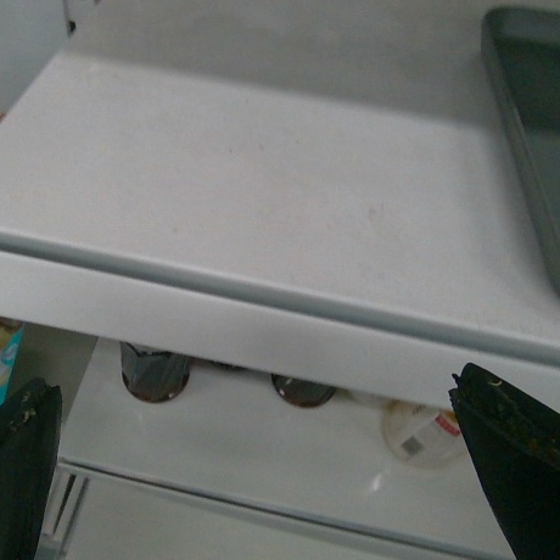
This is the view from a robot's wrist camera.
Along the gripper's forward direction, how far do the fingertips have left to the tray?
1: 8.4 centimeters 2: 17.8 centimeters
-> 2
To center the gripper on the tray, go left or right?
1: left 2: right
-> 2
